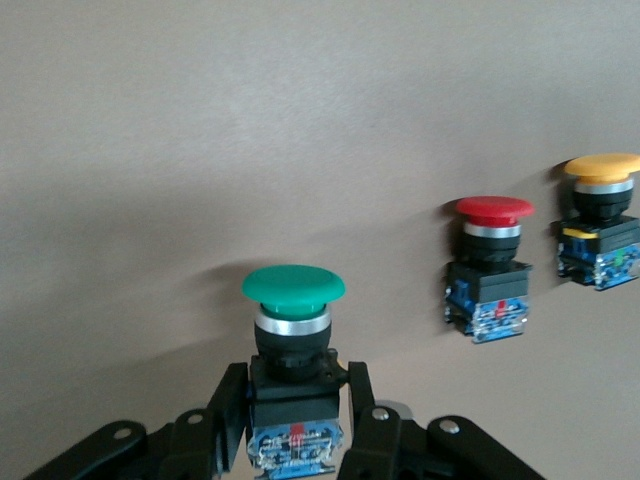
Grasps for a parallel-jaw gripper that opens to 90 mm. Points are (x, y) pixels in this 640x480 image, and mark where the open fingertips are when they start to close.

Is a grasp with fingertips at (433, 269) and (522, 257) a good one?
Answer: Yes

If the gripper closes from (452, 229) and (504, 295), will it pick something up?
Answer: No

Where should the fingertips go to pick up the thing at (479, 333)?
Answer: [[435, 270], [520, 258]]

